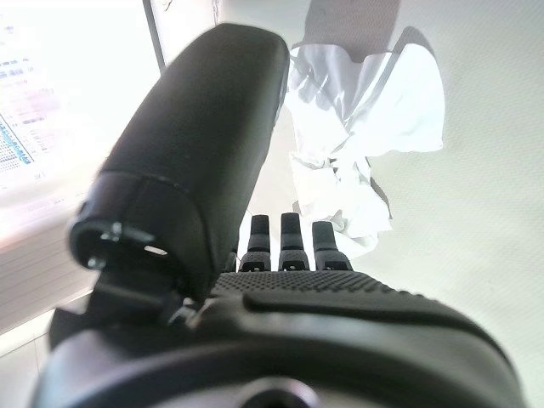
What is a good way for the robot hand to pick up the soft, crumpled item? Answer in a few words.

Pinch a raised fold and lift

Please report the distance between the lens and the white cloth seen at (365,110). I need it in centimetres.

28.1

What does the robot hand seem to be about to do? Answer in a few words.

Pick up the white cloth

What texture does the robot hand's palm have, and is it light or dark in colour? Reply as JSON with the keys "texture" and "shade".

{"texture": "bumpy", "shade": "dark"}

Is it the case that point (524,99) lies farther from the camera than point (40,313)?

No.

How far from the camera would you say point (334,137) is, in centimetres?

31.0

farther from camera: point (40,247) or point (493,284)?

point (40,247)

